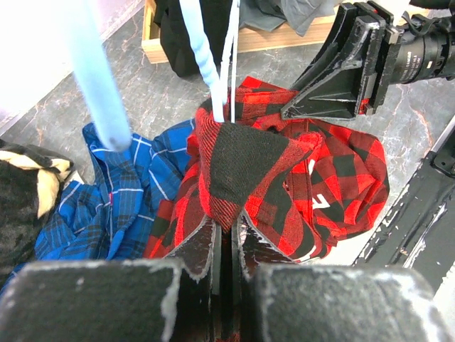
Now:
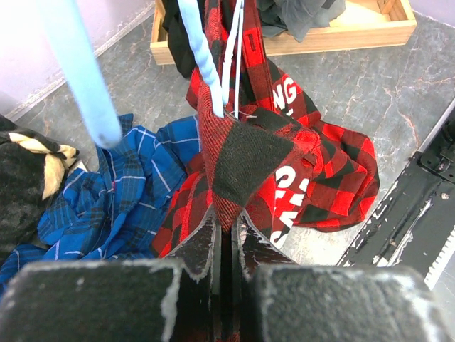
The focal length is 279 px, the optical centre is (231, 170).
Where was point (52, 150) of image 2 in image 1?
[44, 166]
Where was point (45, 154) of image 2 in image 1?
[37, 170]
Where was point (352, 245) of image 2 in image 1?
[361, 255]
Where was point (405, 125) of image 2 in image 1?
[417, 122]
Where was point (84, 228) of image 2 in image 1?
[82, 248]
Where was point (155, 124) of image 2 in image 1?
[151, 129]
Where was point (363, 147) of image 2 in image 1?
[372, 149]
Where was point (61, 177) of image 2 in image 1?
[56, 191]
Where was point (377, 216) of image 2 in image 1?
[387, 224]
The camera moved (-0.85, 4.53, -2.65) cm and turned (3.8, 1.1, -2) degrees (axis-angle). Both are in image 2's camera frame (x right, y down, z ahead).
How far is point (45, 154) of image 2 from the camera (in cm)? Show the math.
In image 1: (37, 170)
Lens distortion: small
Corrected for the turn = (37, 170) rotated by (-3.8, -1.1, 2) degrees = (28, 182)
Parallax in y = 182 - 154 = 28 px
Pixels from centre = 182 - 170 = 12 px
Depth = (focal length · move down - pixels from centre · move ahead) / parallax = (279 · 4.53 - 12 · (-2.65)) / 28 = (1263.87 - (-31.8)) / 28 = 1295.67 / 28 = 46.3 cm
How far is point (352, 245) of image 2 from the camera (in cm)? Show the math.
In image 1: (361, 255)
Lens distortion: small
Corrected for the turn = (361, 255) rotated by (-3.8, -1.1, 2) degrees = (354, 279)
Parallax in y = 279 - 245 = 34 px
Pixels from centre = 279 - 170 = 109 px
Depth = (focal length · move down - pixels from centre · move ahead) / parallax = (279 · 4.53 - 109 · (-2.65)) / 34 = (1263.87 - (-288.85)) / 34 = 1552.72 / 34 = 45.7 cm
